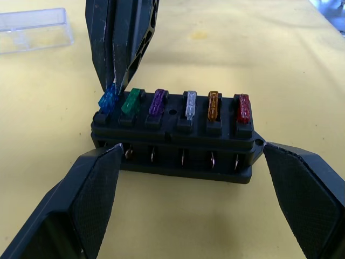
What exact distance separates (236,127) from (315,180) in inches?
2.05

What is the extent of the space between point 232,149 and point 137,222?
2.48 inches

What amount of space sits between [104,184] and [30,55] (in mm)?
194

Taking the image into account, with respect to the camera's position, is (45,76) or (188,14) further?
(188,14)

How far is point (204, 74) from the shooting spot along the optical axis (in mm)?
191

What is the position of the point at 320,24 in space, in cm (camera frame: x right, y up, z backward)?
(18.1, 12.6, -25.9)

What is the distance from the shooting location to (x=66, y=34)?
0.23 meters

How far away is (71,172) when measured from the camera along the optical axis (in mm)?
71

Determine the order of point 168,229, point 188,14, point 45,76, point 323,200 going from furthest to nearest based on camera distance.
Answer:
point 188,14
point 45,76
point 168,229
point 323,200

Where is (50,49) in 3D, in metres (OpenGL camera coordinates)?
(-0.122, 0.079, -0.215)

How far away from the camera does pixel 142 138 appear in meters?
0.12

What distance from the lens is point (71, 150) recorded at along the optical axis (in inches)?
5.49

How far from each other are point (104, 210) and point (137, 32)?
0.289ft

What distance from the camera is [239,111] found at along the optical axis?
0.388ft

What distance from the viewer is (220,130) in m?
0.11

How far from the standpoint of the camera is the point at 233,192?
0.12 metres

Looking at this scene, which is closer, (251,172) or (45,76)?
(251,172)

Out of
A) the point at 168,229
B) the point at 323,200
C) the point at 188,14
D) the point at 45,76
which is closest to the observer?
the point at 323,200

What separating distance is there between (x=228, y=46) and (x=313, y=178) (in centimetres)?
18.7

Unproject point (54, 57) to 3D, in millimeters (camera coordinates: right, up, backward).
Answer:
(-113, 69, -207)

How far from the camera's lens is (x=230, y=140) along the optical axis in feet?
0.37

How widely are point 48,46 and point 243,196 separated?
0.757 ft

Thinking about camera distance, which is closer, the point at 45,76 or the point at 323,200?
the point at 323,200
